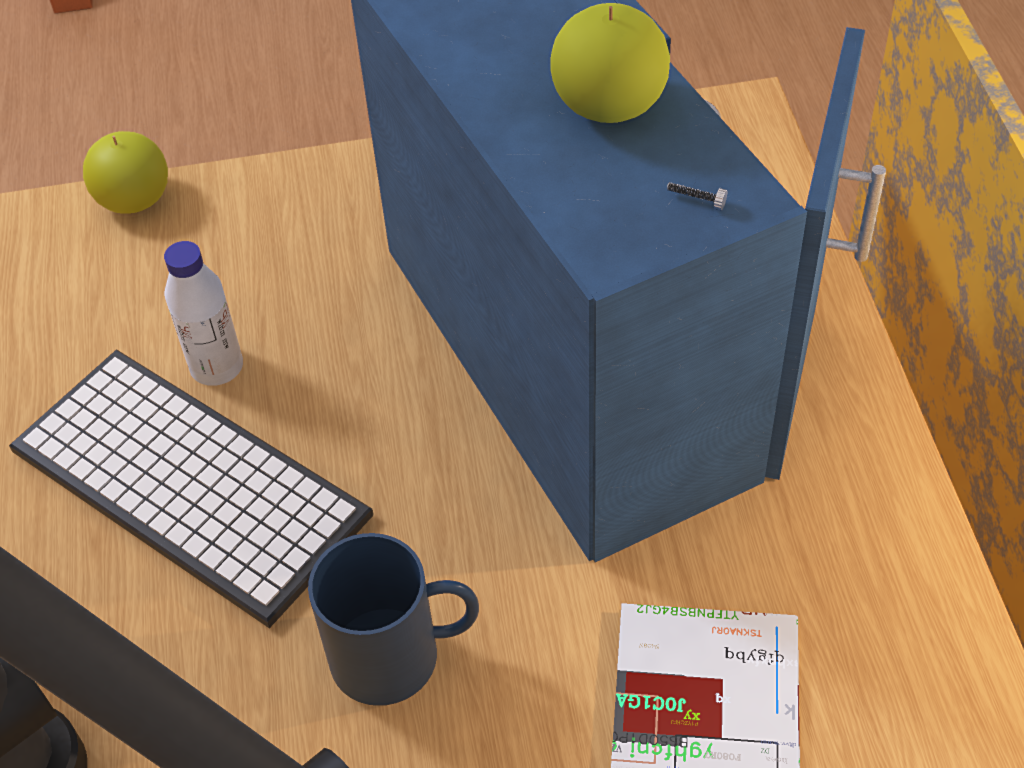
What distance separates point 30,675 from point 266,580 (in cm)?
33.6

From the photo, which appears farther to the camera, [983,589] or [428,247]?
[428,247]

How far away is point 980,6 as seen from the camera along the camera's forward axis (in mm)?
2596

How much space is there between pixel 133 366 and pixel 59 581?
21.5 cm

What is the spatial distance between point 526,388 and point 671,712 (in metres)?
0.272

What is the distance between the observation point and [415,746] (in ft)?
3.742

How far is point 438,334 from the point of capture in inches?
54.61

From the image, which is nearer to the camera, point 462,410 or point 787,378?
point 787,378

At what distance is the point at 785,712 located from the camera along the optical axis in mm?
1135

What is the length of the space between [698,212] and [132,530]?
550 mm

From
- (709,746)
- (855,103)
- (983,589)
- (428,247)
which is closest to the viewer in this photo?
(709,746)

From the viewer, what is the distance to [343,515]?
125.0cm

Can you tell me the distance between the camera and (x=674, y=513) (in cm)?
123.7

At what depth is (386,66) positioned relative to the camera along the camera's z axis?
1201 mm

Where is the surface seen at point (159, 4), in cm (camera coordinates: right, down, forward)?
(-62.3, -67.1, 269.0)

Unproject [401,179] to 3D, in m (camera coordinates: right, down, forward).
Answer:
(-0.094, -0.175, 1.300)

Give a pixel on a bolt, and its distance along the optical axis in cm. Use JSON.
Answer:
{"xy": [700, 194], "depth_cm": 102.2}

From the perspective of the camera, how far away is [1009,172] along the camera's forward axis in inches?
52.75

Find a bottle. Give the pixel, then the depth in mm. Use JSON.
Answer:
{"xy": [201, 316], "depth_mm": 1288}
